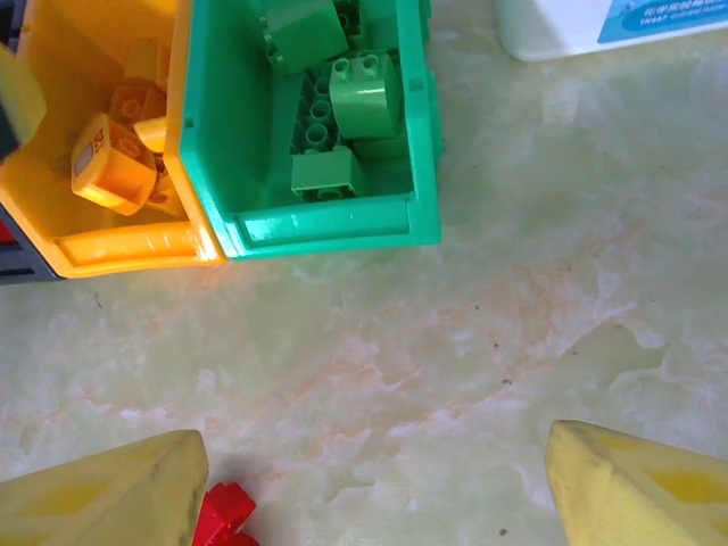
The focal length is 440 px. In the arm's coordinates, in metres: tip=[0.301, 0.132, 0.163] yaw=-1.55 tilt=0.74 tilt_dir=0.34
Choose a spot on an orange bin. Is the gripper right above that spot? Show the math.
Orange bin: pixel (76, 44)
Spot straight below the gripper: (453, 413)
Error right in the picture ≈ -0.227 m
Error up in the picture ≈ 0.240 m
Picture right, in the arm's axes = (cos(yaw), sin(yaw)) = (cos(-1.55), sin(-1.55)) = (0.021, -1.000)
Picture up, in the arm's axes = (-sin(yaw), cos(yaw)) = (1.000, 0.021)
Move = error right · picture right + error up · picture up = -0.227 · (0.021, -1.000) + 0.240 · (1.000, 0.021) = (0.235, 0.232) m
Goal = tip + move = (0.301, 0.132) + (0.235, 0.232) = (0.536, 0.364) m
Distance to move = √(0.235² + 0.232²) = 0.330 m
Lined up (within 0.02 m)? 0.330 ≥ 0.02, so no
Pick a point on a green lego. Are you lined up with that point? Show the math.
Green lego: pixel (365, 88)
Spot straight below the gripper: (453, 413)
Error right in the picture ≈ -0.028 m
Error up in the picture ≈ 0.163 m
Picture right, in the arm's axes = (cos(yaw), sin(yaw)) = (cos(-1.55), sin(-1.55)) = (0.021, -1.000)
Picture up, in the arm's axes = (-sin(yaw), cos(yaw)) = (1.000, 0.021)
Move = error right · picture right + error up · picture up = -0.028 · (0.021, -1.000) + 0.163 · (1.000, 0.021) = (0.162, 0.031) m
Goal = tip + move = (0.301, 0.132) + (0.162, 0.031) = (0.463, 0.163) m
Distance to move = √(0.162² + 0.031²) = 0.165 m
Lined up (within 0.02 m)? 0.165 ≥ 0.02, so no
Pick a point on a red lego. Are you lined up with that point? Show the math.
Red lego: pixel (225, 509)
Spot straight below the gripper: (453, 413)
Error right in the picture ≈ -0.118 m
Error up in the picture ≈ -0.047 m
Picture right, in the arm's axes = (cos(yaw), sin(yaw)) = (cos(-1.55), sin(-1.55)) = (0.021, -1.000)
Picture up, in the arm's axes = (-sin(yaw), cos(yaw)) = (1.000, 0.021)
Move = error right · picture right + error up · picture up = -0.118 · (0.021, -1.000) + (-0.047) · (1.000, 0.021) = (-0.049, 0.117) m
Goal = tip + move = (0.301, 0.132) + (-0.049, 0.117) = (0.252, 0.249) m
Distance to move = √((-0.049)² + 0.117²) = 0.127 m
Lined up (within 0.02 m)? 0.127 ≥ 0.02, so no
